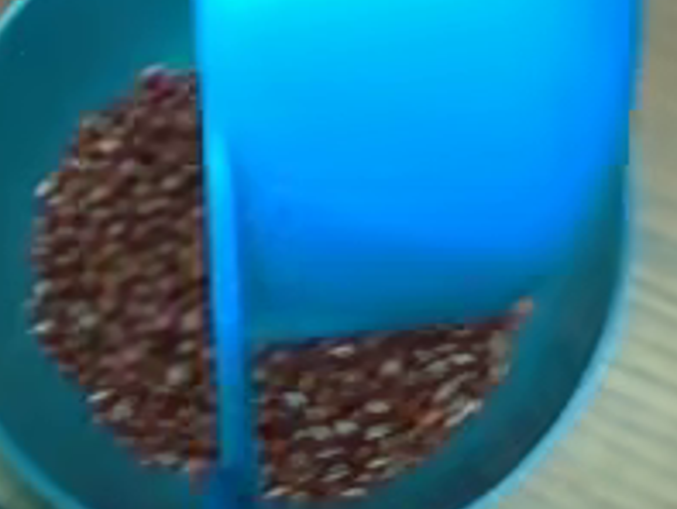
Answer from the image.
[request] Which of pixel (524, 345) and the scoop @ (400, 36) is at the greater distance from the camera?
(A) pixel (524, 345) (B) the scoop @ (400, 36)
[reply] A
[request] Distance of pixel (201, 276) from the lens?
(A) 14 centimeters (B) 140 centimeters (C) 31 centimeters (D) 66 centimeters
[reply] C
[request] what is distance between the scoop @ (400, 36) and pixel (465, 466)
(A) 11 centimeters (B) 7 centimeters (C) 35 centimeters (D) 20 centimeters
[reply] D
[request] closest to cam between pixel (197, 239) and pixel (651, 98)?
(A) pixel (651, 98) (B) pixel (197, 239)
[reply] B
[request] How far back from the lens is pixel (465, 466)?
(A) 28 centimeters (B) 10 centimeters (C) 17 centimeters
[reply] A
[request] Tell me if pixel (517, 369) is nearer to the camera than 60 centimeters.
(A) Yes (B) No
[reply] A
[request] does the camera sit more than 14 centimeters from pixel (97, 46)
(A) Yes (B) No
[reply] A
